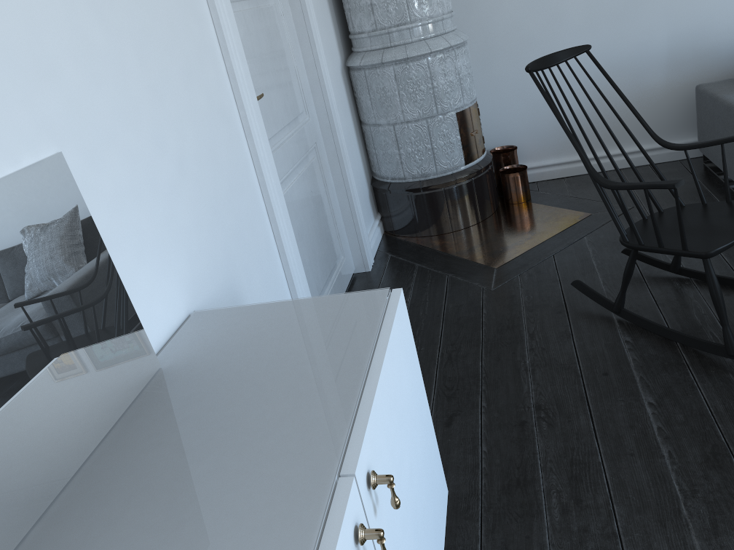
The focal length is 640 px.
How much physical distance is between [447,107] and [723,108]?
4.60ft

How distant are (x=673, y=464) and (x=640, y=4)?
281 cm

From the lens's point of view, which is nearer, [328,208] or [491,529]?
[491,529]

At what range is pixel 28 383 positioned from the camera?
109 cm

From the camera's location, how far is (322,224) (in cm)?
301

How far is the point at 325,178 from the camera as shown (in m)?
3.13

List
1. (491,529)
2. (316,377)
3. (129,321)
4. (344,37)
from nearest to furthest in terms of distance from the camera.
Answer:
(129,321), (491,529), (344,37), (316,377)

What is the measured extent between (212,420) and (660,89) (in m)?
8.07

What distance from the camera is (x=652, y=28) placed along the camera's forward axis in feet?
11.9

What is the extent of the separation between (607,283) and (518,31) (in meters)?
1.79

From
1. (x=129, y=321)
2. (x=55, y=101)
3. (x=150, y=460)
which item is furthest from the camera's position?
(x=150, y=460)

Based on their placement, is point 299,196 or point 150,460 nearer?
point 299,196

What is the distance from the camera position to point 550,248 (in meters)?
3.22

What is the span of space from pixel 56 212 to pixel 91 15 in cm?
49

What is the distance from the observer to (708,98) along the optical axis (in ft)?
11.1

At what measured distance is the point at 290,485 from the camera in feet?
31.0

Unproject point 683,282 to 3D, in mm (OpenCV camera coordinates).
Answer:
(1304, 29, 2665)

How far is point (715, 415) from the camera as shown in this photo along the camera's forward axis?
6.49 ft

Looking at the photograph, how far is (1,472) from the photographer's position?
1.02 metres

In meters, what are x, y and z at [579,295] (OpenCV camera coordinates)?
(0.91, 0.08, 2.76)

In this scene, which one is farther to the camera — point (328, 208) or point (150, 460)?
point (150, 460)

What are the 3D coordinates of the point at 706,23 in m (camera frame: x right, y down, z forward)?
(1.97, -1.45, 3.57)

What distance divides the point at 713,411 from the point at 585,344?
20.7 inches
